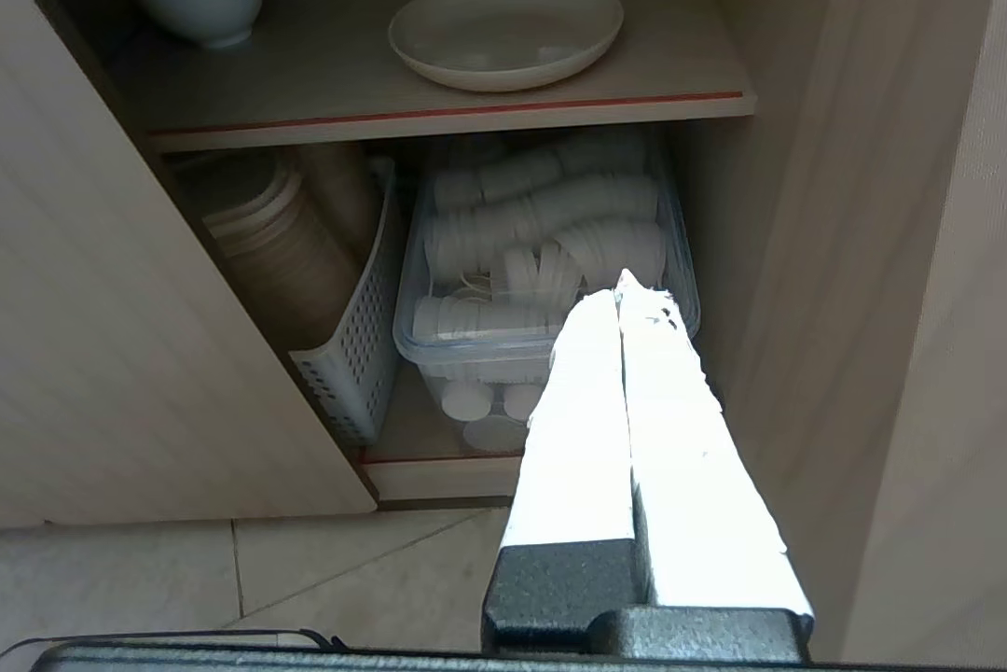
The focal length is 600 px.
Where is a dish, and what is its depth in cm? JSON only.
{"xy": [481, 45], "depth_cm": 55.3}
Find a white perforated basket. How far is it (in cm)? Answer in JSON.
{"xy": [349, 367], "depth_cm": 67.2}
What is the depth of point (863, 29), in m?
0.293
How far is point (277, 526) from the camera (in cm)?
79.7
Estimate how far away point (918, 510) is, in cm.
29.9
